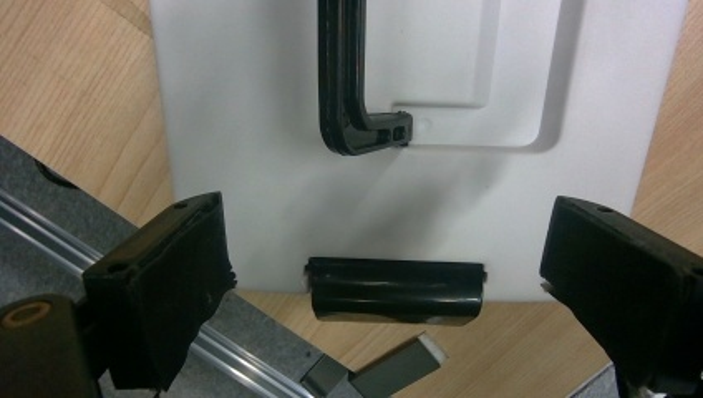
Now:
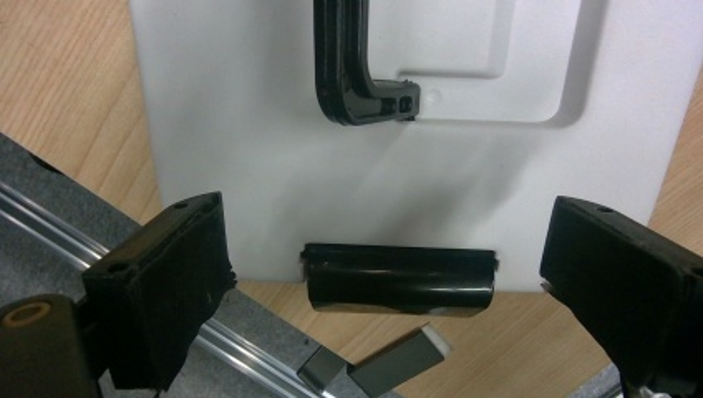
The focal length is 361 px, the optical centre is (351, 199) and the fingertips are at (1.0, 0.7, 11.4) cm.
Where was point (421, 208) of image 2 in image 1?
[415, 225]
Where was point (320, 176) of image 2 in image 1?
[323, 197]
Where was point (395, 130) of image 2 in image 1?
[390, 155]
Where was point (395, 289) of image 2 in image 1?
[392, 299]
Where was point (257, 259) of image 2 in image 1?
[264, 270]
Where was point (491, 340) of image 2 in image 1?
[485, 348]
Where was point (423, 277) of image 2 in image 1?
[418, 288]
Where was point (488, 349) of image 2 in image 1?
[482, 356]
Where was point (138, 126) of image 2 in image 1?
[156, 149]
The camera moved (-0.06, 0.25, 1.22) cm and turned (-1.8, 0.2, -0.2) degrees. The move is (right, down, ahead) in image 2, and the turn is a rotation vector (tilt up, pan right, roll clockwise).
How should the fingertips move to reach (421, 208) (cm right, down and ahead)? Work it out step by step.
In image 1: (415, 225)
Lens distortion: small
With the camera's turn undone = (415, 225) rotated by (1.8, -0.2, 0.2) degrees = (414, 214)
Disparity in x = 414 - 421 = -7 px, too small to triangulate
Estimated depth: about 12.5 cm
Right of the camera = (x - centre x) * depth / focal length = (421 - 351) * 12.5 / 361 = 2.4 cm
Down from the camera = (y - centre y) * depth / focal length = (208 - 199) * 12.5 / 361 = 0.3 cm
From the fingertips = (right, down, depth) - fingertips = (2.4, 0.3, 12.5) - (1.0, 0.7, 11.4) = (1.4, -0.4, 1.1) cm
Between the fingers? maybe
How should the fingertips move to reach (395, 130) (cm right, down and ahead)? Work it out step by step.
In image 1: (390, 155)
Lens distortion: small
With the camera's turn undone = (390, 155) rotated by (1.8, -0.2, 0.2) degrees = (389, 144)
Disparity in y = 144 - 130 = 14 px
Pixels from centre = 144 - 199 = -55 px
Depth = (focal length * move down - pixels from centre * move ahead) / disparity = (361 * 0.25 - (-55) * 1.22) / 14 = (90.25 - (-67.1)) / 14 = 157.35 / 14 = 11.2 cm
Right of the camera = (x - centre x) * depth / focal length = (395 - 351) * 11.2 / 361 = 1.4 cm
Down from the camera = (y - centre y) * depth / focal length = (130 - 199) * 11.2 / 361 = -2.1 cm
From the fingertips = (right, down, depth) - fingertips = (1.4, -2.1, 11.2) - (1.0, 0.7, 11.4) = (0.4, -2.8, -0.2) cm
Between the fingers? no
